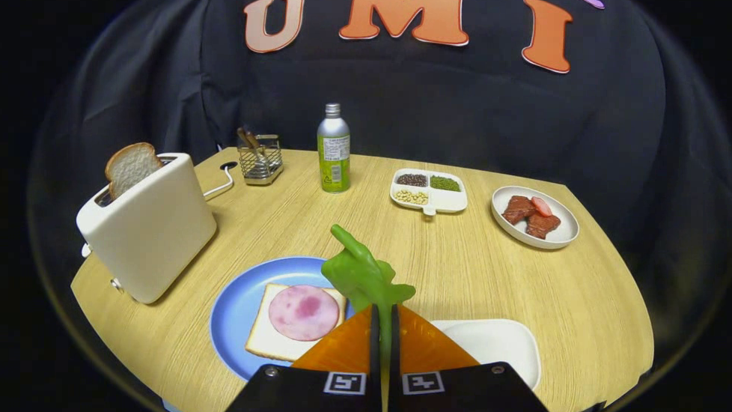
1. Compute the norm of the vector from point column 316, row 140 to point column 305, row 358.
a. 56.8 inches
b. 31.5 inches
b
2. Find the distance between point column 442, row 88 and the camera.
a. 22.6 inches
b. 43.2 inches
a
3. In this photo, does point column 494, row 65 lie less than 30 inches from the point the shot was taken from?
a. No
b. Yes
b
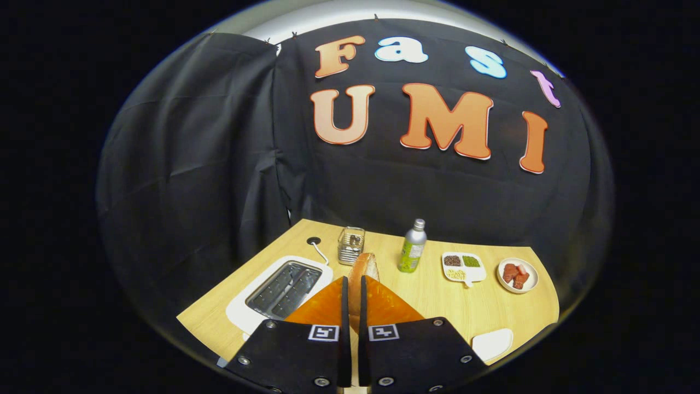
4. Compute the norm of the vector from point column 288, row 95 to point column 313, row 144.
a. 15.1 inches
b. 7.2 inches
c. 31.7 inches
a
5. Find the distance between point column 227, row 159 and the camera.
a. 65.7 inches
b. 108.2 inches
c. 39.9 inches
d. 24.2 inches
d
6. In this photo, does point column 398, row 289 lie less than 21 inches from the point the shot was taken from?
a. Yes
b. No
a
